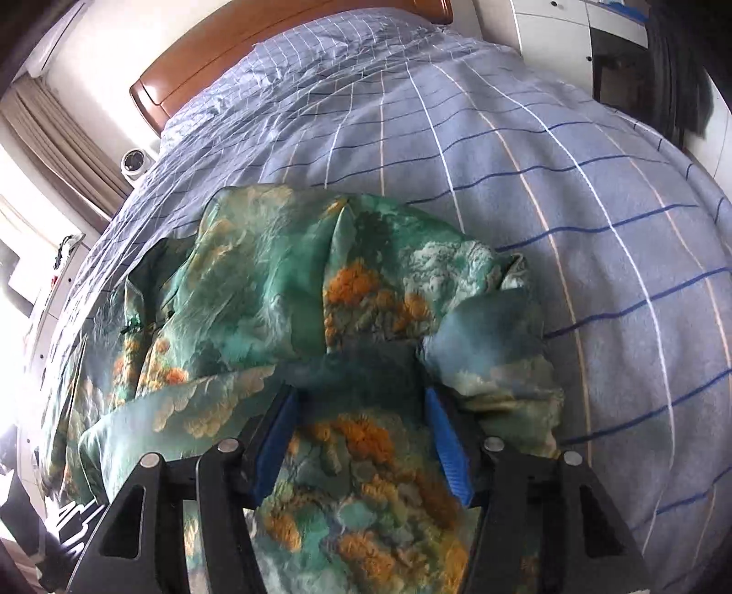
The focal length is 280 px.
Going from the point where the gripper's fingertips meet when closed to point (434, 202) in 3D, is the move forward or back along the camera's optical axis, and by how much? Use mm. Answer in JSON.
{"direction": "forward", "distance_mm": 28}

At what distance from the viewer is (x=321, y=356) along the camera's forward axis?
11.0 centimetres

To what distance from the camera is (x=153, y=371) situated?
15.3 cm

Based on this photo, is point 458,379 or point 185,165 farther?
point 185,165

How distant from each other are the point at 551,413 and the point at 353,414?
73mm

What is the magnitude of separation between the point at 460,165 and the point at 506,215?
0.056m

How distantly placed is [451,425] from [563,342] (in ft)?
0.214

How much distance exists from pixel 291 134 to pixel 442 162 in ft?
0.794

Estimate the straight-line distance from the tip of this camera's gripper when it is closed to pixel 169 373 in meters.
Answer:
0.121

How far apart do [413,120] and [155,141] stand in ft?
6.897

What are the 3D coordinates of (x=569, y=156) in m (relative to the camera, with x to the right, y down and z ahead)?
(0.141, -0.109, 0.128)

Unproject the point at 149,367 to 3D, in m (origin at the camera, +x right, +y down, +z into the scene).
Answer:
(-0.154, 0.037, 0.159)

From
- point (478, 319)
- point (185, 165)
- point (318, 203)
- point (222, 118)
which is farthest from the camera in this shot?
point (222, 118)

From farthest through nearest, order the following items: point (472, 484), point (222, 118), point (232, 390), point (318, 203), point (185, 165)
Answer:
point (222, 118)
point (185, 165)
point (318, 203)
point (232, 390)
point (472, 484)

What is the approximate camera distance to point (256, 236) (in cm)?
15.2

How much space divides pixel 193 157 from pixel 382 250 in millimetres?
669

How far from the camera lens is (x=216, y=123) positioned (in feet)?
2.366

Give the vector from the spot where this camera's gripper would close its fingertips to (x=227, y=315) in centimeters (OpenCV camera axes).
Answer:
(-7.2, -3.7, 0.8)

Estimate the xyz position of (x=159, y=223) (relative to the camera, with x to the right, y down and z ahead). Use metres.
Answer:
(-0.356, -0.164, 0.380)

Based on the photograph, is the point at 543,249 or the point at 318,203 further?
the point at 318,203

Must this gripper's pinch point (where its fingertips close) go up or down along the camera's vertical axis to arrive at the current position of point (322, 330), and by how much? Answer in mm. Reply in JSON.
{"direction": "up", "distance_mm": 31}

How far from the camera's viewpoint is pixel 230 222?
0.564 ft

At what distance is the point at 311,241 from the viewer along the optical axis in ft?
0.425

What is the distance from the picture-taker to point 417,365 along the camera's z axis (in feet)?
0.358

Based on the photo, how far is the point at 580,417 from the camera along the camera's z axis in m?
0.083

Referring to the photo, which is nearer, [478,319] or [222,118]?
[478,319]

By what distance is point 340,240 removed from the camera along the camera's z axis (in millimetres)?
124
